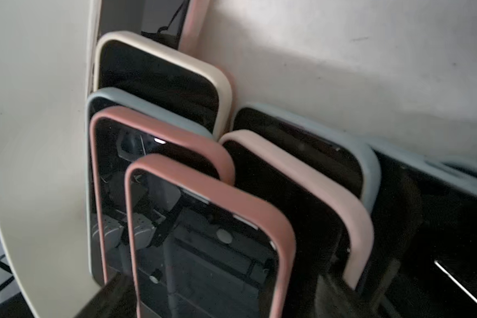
> The gripper should point straight at the pink-cased phone near (252, 211). How far must it move in each in-plane direction? [centimetres] A rough figure will do. Use a full sentence.
Centering the claw on the pink-cased phone near (252, 211) means moving it 0 cm to the right and 2 cm up.
> What's the straight-line gap from fingertip to the pink phone near (211, 280)? [centimetres] A rough figure will do. Use a full sentence.
Measured at the fingertips, my distance to the pink phone near (211, 280) is 2 cm.
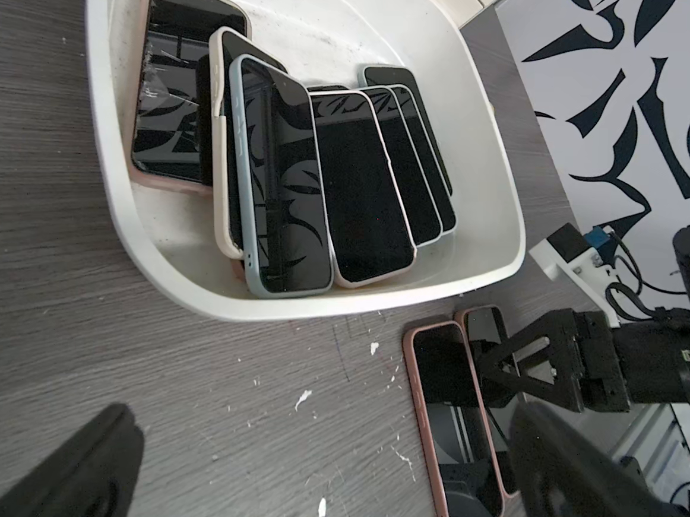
> The gripper should point straight at the off-white plastic storage box near (336, 13). How far must it move in each in-plane direction? [centimetres] A rough figure will do. Use a full sentence.
Centering the claw on the off-white plastic storage box near (336, 13) means moving it 2 cm to the right and 7 cm up.
> What's the straight-line gap from fingertip to the pink-cased phone near (408, 338)? [centimetres] A rough figure will do. Use a full sentence.
Measured at the fingertips, my distance to the pink-cased phone near (408, 338) is 25 cm.
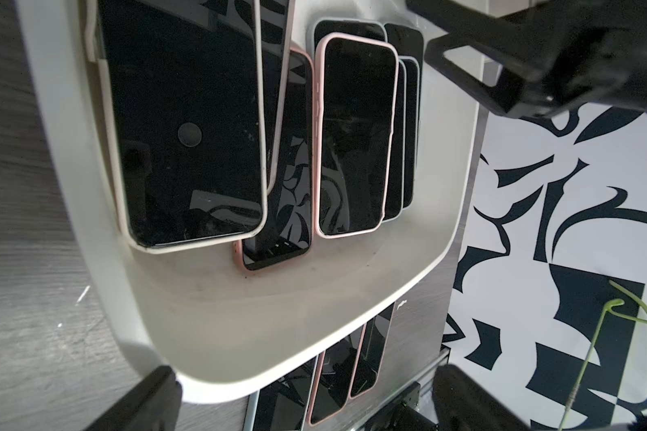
> The gripper should point straight at the pink-cased phone near (335, 34). How far must it move in each in-plane direction? [centimetres] A rough figure will do. Use a full sentence.
Centering the claw on the pink-cased phone near (335, 34) means moving it 3 cm to the right and 12 cm up.
> What's the straight-line gap from fingertip to the off-white plastic storage box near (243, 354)? [centimetres] A rough figure will do. Use a full sentence.
Measured at the fingertips, my distance to the off-white plastic storage box is 5 cm.
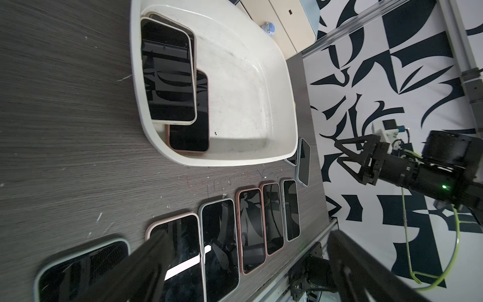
> What's the straight-line gap from fingertip to the dark phone near (270, 189)? [centimetres] A rough figure will do. Use a full sentence.
Measured at the fingertips, my distance to the dark phone near (270, 189) is 34 cm.
